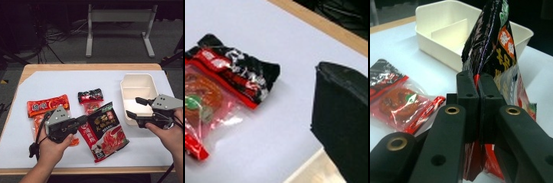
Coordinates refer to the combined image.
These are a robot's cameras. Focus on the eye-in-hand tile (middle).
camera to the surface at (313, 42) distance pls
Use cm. Approx. 47.7cm
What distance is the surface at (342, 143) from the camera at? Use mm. Approx. 91mm
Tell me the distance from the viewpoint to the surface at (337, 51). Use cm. Approx. 47.4cm
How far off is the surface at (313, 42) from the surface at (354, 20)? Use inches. Approx. 61.8in
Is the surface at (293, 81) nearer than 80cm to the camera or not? Yes
